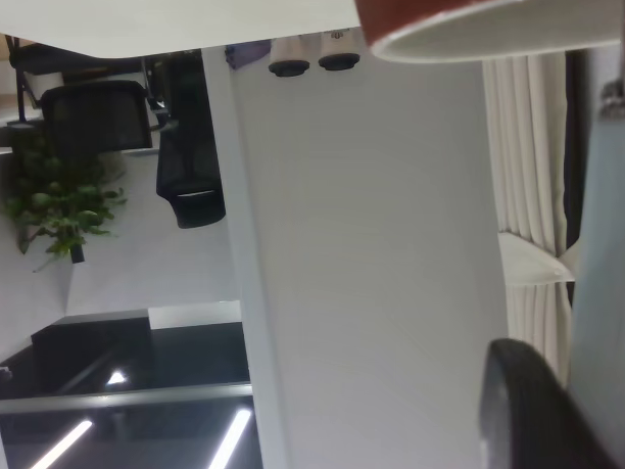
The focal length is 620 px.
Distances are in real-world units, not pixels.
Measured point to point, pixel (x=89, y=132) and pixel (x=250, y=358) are 2.16 m apart.
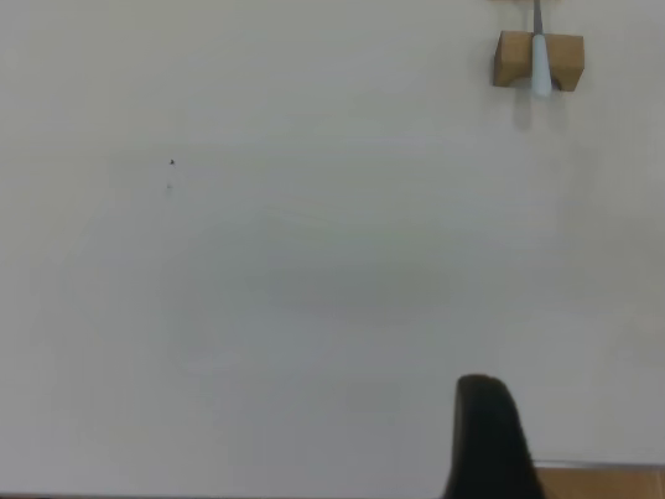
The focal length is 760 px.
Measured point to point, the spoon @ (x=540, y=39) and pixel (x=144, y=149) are 0.30 m apart.
